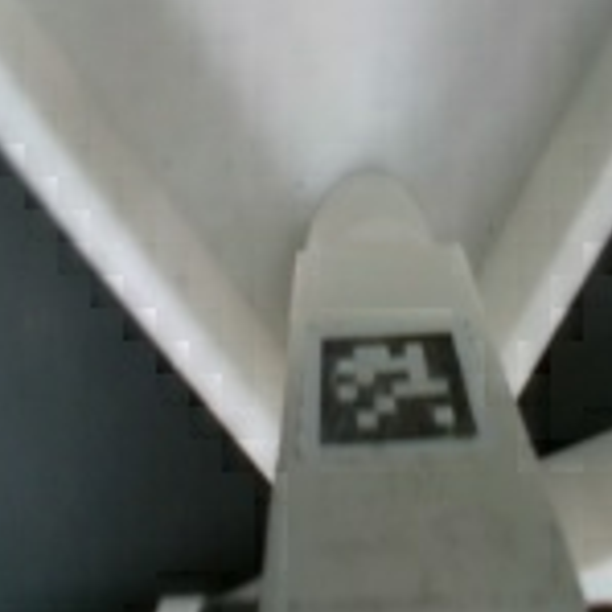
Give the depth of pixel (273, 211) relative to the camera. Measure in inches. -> 5.9 in
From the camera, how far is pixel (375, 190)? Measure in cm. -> 14.6 cm
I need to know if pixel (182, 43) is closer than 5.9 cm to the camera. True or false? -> False
